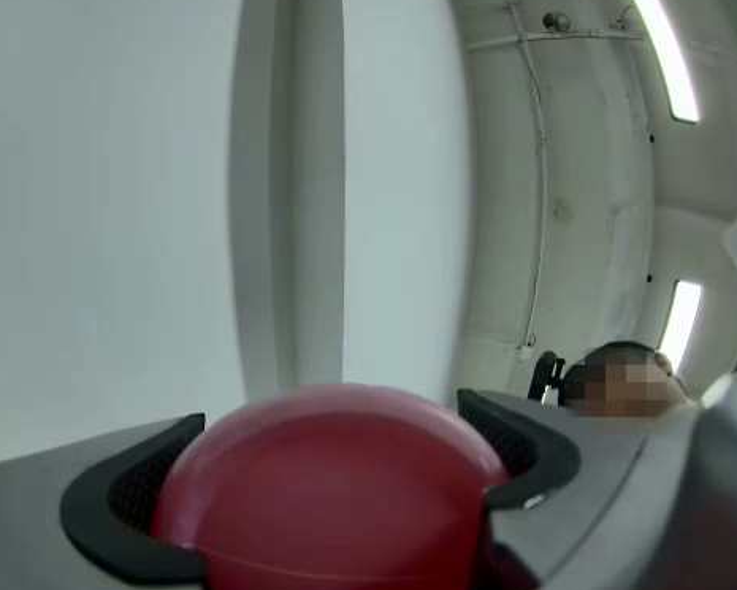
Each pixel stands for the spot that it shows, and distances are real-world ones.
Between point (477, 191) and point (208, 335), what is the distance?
196.4 cm

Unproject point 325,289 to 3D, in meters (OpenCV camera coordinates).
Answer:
(-0.091, -0.012, 0.505)

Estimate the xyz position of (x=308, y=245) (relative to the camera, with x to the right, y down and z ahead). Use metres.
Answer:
(-0.133, -0.112, 0.512)

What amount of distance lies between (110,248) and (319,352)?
0.472 metres

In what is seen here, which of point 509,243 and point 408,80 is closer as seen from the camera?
point 408,80

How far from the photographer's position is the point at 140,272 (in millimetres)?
280

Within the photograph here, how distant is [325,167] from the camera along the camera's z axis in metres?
0.437

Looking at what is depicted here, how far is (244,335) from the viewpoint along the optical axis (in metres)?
0.484

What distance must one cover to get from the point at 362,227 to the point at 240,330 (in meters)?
0.348

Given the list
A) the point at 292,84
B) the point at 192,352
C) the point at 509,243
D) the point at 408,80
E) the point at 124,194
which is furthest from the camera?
the point at 509,243

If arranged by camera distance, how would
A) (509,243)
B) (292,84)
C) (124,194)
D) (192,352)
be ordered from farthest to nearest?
(509,243)
(292,84)
(192,352)
(124,194)

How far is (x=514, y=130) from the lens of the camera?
1.459 meters

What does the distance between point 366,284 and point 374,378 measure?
0.296m

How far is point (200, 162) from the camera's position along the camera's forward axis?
328 millimetres

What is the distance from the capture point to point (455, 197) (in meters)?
1.132

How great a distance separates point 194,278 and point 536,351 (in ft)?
7.972

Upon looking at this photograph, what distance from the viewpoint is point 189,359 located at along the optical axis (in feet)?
1.236

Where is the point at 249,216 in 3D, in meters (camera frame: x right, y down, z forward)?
(-0.246, -0.165, 0.442)

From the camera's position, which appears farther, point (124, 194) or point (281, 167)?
point (281, 167)

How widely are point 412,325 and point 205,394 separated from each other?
67.8 cm

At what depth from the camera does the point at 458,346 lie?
189.8 centimetres

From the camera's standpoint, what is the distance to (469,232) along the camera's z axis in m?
1.569

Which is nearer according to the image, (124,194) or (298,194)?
(124,194)
